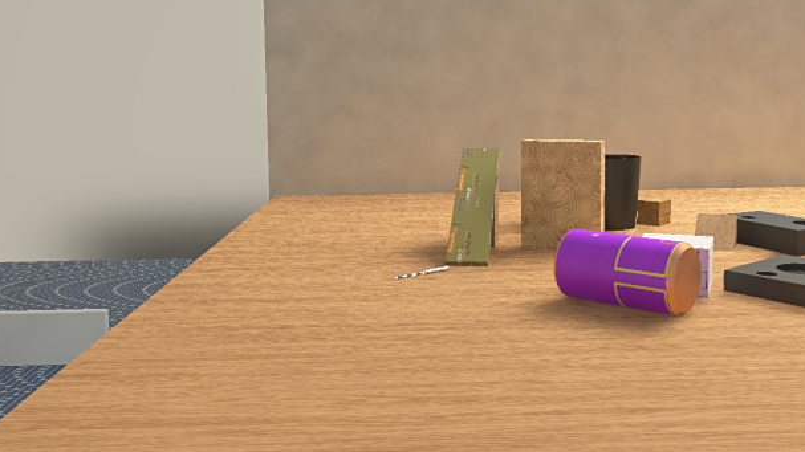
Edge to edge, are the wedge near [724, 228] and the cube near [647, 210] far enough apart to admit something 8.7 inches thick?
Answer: no
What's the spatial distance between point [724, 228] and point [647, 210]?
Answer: around 6.9 inches
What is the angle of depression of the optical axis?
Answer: around 10°
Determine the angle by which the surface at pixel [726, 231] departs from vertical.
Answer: around 53°
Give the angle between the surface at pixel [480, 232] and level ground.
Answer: around 35°
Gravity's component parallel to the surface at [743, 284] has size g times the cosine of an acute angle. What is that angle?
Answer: around 0°
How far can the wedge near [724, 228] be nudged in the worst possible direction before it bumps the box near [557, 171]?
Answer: around 4.3 inches
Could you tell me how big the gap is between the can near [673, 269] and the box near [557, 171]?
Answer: around 7.8 inches
